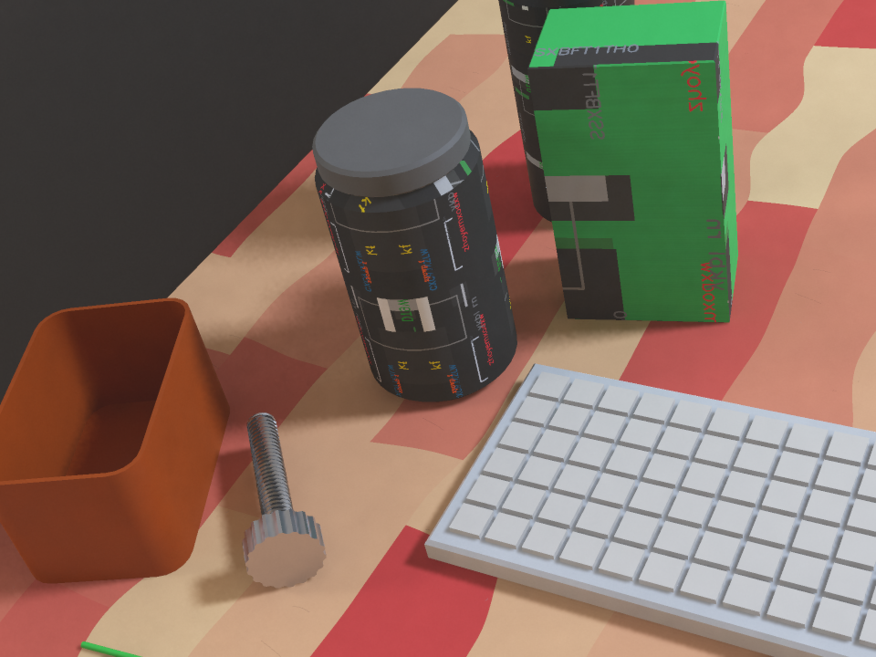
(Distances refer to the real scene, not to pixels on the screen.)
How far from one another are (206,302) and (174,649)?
0.862 ft

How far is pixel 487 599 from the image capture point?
1.972 ft

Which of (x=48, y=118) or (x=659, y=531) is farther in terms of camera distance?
(x=48, y=118)

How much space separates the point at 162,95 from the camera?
1.25 meters

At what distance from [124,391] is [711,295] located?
1.096ft

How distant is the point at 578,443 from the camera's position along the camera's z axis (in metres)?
0.65

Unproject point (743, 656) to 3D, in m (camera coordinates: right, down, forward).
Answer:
(0.130, 0.139, 0.553)

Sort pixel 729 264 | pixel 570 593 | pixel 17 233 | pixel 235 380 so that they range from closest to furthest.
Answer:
pixel 570 593 < pixel 729 264 < pixel 235 380 < pixel 17 233

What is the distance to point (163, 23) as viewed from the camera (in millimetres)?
1235

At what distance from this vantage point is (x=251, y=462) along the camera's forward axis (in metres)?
0.70

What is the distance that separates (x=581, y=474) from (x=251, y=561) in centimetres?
16.2

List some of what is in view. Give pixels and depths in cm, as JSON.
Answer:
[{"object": "bin", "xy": [100, 427], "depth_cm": 73.9}, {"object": "box", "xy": [639, 159], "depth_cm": 65.3}]

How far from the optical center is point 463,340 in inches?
26.57

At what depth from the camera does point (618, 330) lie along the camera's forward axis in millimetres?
723

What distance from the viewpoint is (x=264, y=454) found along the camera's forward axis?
2.176 feet

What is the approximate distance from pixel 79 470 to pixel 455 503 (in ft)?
0.73

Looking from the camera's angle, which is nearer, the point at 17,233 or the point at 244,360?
the point at 244,360

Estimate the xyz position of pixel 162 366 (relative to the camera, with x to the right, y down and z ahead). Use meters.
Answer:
(-0.154, 0.021, 0.729)
